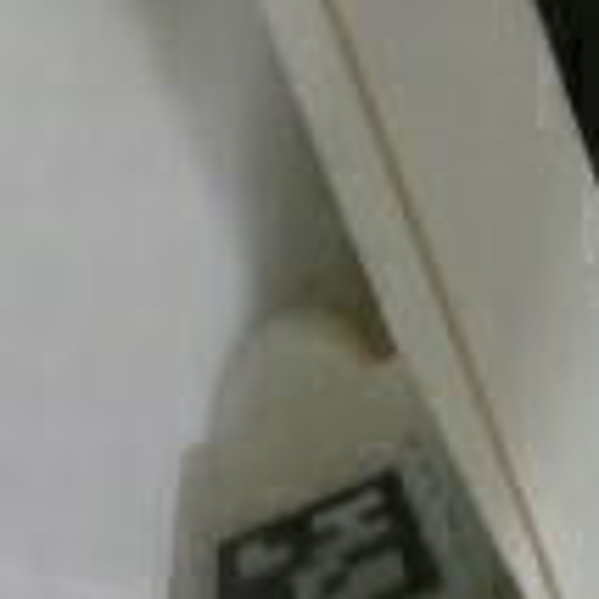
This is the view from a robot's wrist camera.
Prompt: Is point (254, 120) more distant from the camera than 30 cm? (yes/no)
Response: no

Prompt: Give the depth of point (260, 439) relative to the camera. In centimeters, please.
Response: 11.5

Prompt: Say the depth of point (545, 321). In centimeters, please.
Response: 11.9

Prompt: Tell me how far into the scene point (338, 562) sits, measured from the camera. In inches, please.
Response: 3.4

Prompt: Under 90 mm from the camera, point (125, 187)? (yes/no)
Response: no

